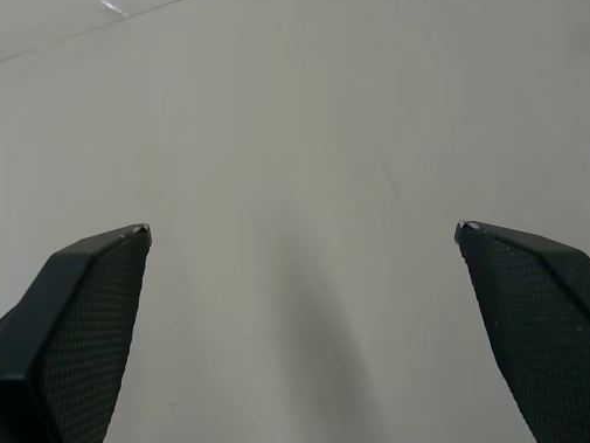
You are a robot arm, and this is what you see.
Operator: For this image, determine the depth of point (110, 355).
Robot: Close to 7.6cm.
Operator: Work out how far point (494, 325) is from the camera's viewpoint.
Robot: Depth: 8.9cm.
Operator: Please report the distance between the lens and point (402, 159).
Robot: Depth: 18.5cm.
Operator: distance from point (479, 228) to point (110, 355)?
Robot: approx 7.5cm
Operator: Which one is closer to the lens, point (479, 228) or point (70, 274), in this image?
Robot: Point (70, 274), I think.
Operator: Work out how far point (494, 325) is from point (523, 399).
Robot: About 1.4cm.
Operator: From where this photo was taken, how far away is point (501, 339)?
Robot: Depth: 8.6cm.
